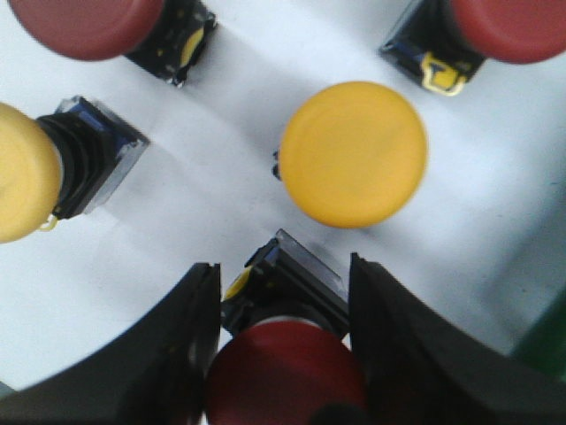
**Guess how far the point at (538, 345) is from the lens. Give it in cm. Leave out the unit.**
13.6

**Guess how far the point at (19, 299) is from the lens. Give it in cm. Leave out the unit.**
19.8

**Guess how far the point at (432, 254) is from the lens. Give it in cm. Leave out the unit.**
19.4

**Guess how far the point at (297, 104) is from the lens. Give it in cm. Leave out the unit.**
18.2

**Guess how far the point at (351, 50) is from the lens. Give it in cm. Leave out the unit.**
17.8

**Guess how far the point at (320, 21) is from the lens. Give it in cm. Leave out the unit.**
17.6

